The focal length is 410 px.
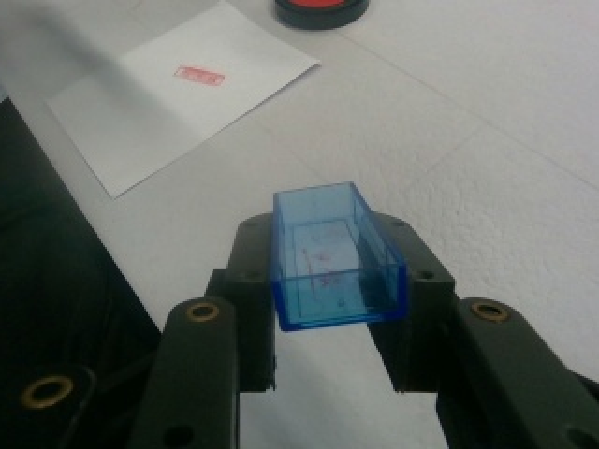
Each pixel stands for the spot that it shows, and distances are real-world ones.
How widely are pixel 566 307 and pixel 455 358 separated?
13.4 centimetres

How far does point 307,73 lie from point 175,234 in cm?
13.3

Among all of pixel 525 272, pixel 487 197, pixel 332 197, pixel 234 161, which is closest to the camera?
pixel 332 197

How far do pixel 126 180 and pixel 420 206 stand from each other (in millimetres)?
159

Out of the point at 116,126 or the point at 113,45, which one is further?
the point at 113,45

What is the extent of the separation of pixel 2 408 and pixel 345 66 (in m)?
0.252

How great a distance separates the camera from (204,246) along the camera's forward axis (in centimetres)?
20.0

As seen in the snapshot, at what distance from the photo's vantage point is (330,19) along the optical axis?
0.277 meters

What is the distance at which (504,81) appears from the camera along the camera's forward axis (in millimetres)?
242

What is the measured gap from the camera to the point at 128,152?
9.29 inches

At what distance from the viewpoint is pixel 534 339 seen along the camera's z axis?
0.213 feet

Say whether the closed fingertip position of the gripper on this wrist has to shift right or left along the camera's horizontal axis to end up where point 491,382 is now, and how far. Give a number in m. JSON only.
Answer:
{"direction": "right", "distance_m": 0.022}

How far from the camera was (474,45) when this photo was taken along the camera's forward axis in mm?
260

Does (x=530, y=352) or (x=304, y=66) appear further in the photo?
(x=304, y=66)

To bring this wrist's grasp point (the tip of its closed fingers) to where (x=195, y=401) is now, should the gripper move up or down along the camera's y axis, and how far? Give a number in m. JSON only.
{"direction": "down", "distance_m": 0.016}

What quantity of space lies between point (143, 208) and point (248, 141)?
6.9 centimetres

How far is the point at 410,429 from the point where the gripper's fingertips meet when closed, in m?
0.090

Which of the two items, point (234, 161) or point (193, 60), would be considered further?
point (193, 60)

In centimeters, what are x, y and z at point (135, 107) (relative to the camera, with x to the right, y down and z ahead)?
(-10.4, -7.5, 25.4)

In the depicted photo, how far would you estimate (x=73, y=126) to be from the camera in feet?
0.822

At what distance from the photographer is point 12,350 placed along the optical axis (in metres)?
0.195

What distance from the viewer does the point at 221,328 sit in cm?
6.7

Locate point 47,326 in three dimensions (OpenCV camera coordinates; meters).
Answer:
(-0.131, 0.053, 0.206)

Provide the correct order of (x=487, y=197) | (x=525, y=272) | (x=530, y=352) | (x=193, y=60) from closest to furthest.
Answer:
(x=530, y=352), (x=525, y=272), (x=487, y=197), (x=193, y=60)

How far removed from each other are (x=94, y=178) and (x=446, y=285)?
213 millimetres

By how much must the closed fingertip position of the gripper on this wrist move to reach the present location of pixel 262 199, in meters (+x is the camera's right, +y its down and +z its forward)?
(-0.024, -0.020, 0.100)

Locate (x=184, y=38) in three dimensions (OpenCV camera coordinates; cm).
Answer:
(-8.2, -13.4, 28.7)
